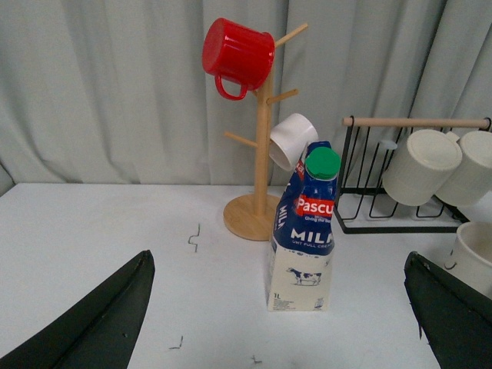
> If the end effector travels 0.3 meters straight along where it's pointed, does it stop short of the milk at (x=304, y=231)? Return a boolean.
False
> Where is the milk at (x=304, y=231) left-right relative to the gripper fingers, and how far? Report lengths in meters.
0.048 to the right
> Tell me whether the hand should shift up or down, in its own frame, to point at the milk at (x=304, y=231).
down
